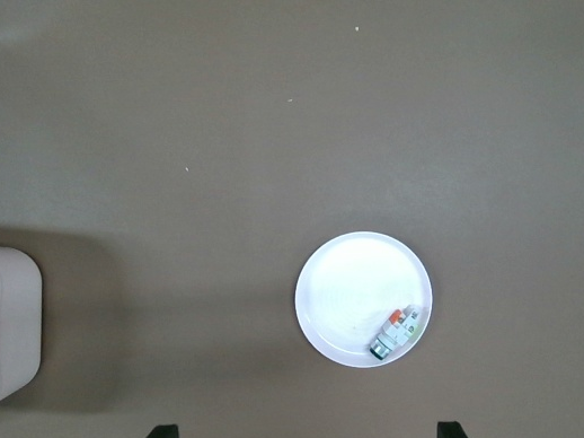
Query: Would the whitish-grey component go between two walls 0.019 meters apart?
Result: No
Query: What's the minimum gripper opening that fits around the pink-white plate? Report lengths in m. No need to be exact.
Result: ~0.19 meters
Query: Estimate the actual length of the whitish-grey component. Report lengths in m. No need to be exact.
Result: ~0.09 meters
Query: Tell me the distance between the camera and the whitish-grey component. Report lengths in m. No need to be exact.
Result: ~0.58 meters
